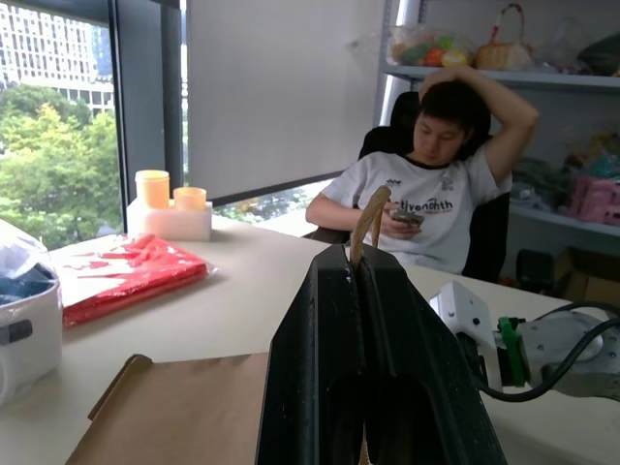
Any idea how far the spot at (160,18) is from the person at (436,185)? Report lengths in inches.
32.2 inches

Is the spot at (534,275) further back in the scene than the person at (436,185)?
no

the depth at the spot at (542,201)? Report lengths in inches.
51.7 inches

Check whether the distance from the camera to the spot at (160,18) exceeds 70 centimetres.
yes

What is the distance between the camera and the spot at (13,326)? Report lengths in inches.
12.4 inches

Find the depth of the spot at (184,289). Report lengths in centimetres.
54.7 centimetres

